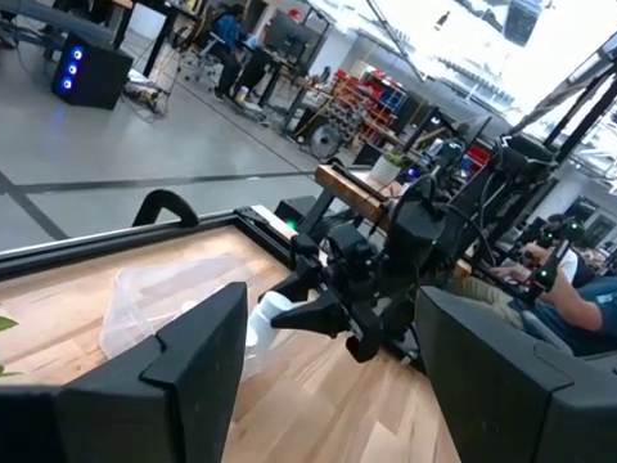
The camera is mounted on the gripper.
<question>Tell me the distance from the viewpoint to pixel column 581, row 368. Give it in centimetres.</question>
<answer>6.4 cm</answer>
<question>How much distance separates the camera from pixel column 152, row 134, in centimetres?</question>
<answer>377.6 cm</answer>
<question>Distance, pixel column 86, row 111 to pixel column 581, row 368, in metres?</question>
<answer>3.993 m</answer>
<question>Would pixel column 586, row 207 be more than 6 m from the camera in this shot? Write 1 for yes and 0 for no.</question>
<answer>0</answer>
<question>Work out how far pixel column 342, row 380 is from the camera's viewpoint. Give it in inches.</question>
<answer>23.9 in</answer>
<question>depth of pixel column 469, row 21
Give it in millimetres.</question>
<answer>4779 mm</answer>
